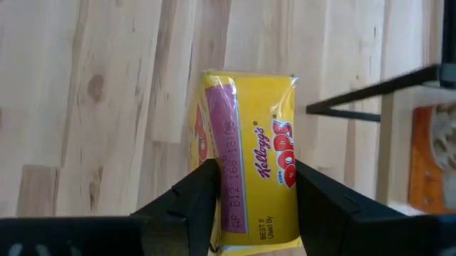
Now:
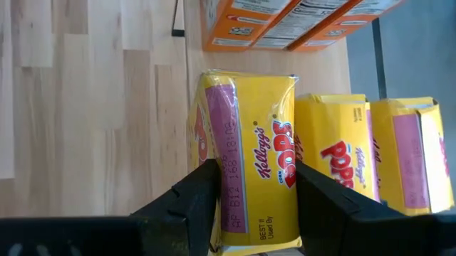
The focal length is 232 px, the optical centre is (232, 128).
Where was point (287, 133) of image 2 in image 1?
moved
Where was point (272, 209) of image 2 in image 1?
moved
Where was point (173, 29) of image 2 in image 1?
[309, 105]
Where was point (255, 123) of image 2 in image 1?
moved
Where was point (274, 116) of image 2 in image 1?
moved
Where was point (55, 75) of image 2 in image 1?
[181, 152]
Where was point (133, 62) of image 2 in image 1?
hidden
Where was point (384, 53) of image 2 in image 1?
out of view
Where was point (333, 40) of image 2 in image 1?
out of view
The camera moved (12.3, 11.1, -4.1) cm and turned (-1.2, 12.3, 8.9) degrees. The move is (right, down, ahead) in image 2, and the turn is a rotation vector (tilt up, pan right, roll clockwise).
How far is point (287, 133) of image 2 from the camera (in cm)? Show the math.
Match in image 1: it moved, so can't triangulate
Estimated depth ≈ 9.0 cm
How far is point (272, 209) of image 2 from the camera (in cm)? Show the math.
Match in image 1: it moved, so can't triangulate
Estimated depth ≈ 8.2 cm
